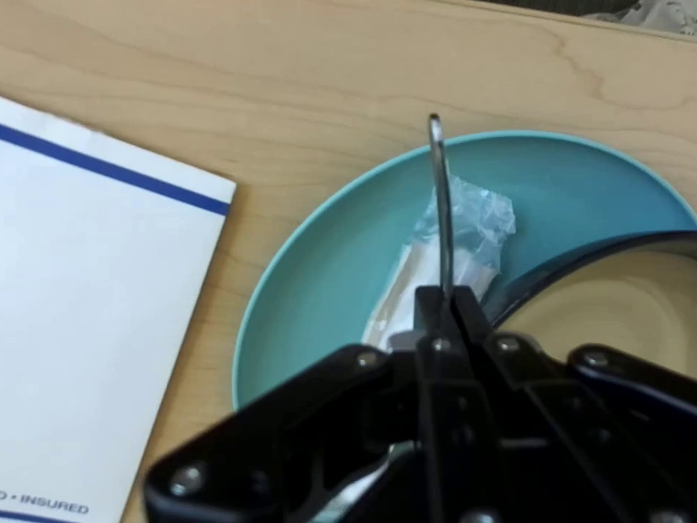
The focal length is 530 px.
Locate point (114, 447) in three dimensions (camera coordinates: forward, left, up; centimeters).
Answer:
(28.3, 12.5, -9.9)

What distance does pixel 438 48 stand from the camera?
0.766 ft

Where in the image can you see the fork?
(444, 203)

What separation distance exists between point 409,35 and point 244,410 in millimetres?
185

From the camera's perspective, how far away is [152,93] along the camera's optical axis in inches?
8.81

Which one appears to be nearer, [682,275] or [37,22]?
[37,22]

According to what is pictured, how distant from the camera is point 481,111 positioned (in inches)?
9.67

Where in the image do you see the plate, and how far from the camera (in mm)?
[312, 290], 263 mm

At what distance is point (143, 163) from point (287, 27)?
8.4 cm

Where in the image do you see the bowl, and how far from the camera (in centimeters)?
(631, 312), 27.8 centimeters

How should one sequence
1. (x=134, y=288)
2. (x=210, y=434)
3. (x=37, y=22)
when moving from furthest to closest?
1. (x=134, y=288)
2. (x=37, y=22)
3. (x=210, y=434)

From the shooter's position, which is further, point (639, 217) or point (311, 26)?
point (639, 217)

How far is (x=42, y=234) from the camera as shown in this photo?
0.768 ft

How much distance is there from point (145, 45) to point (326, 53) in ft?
0.243

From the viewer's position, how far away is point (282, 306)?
0.853 ft

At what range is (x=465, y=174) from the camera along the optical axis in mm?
244

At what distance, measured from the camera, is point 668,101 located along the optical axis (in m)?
0.256

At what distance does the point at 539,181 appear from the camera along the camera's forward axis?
0.252 m

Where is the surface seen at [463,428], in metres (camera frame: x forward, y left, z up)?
(0.091, -0.020, -0.029)
